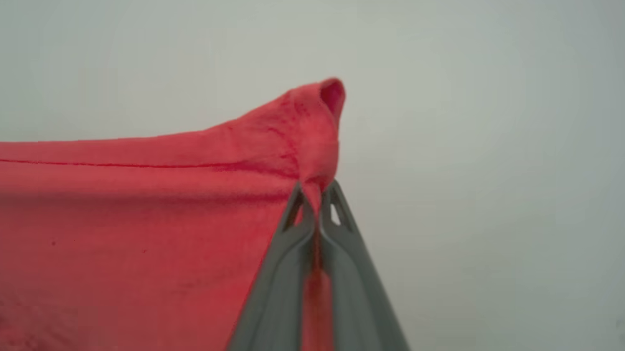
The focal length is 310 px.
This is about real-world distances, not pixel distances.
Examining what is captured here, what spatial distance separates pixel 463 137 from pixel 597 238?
171mm

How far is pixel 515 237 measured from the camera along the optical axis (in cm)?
29.6

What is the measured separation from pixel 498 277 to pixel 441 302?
6.7cm

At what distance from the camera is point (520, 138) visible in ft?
0.850

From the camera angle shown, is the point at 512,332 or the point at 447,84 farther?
the point at 512,332

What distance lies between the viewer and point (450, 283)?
0.332 metres

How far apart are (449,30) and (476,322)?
31.8 centimetres

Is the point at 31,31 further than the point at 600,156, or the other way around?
the point at 31,31

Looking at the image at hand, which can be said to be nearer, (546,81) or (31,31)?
(546,81)

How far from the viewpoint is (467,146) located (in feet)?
0.887

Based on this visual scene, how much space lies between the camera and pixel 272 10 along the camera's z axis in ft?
0.857

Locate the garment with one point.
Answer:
(106,228)

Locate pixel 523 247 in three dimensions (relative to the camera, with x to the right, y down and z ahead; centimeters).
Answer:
(21.1, 7.2, 29.9)

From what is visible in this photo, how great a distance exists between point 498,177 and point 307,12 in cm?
22.8

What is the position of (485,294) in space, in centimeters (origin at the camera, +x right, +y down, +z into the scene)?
(19.0, 13.1, 33.0)

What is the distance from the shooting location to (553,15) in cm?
23.9

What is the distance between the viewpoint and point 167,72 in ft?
0.976

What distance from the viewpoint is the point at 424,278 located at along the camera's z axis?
334mm
